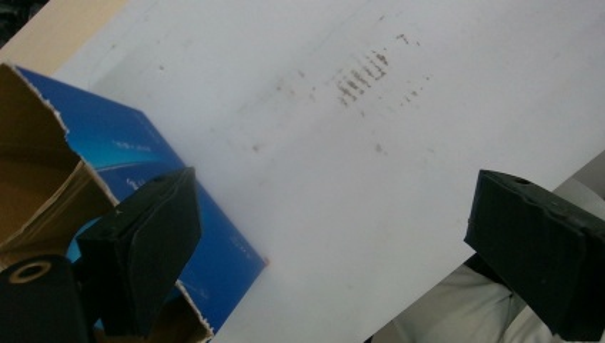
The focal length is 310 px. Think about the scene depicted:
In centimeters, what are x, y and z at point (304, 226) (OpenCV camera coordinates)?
(0.2, 6.4, 36.7)

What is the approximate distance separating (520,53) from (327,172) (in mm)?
254

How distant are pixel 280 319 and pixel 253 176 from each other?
175 millimetres

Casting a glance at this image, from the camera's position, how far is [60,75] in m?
0.395

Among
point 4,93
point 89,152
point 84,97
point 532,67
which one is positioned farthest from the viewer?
point 532,67

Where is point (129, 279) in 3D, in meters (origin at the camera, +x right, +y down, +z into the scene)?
(-0.036, 0.022, 0.063)

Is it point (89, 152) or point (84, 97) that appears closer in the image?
point (89, 152)

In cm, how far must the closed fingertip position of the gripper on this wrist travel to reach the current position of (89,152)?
20.3

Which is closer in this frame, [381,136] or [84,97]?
[84,97]

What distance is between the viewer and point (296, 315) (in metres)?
0.369

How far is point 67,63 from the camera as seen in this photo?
15.50 inches

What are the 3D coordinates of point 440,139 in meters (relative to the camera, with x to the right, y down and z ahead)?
(0.157, -0.037, 0.353)

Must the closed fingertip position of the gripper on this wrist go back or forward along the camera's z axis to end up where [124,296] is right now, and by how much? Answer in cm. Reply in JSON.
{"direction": "back", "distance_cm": 5.0}

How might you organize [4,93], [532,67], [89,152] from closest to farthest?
[89,152], [4,93], [532,67]

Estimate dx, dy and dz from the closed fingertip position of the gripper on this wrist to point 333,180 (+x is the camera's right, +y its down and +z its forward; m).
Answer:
(0.026, 0.003, 0.250)

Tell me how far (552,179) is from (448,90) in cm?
15.2

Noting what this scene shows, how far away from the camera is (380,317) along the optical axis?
0.361 m

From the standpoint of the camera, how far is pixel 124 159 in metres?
0.263

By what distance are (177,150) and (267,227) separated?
0.146 m

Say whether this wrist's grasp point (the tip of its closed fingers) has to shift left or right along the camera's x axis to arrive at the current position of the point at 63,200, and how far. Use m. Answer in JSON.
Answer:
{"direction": "left", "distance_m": 0.190}

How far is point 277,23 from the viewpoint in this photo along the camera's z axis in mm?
368

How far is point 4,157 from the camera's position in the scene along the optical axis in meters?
0.287

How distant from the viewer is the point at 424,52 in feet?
1.161

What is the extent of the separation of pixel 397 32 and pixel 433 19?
0.042 metres

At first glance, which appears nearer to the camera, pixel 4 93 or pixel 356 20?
pixel 4 93

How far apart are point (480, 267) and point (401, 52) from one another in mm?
433

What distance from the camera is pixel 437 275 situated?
1.166ft
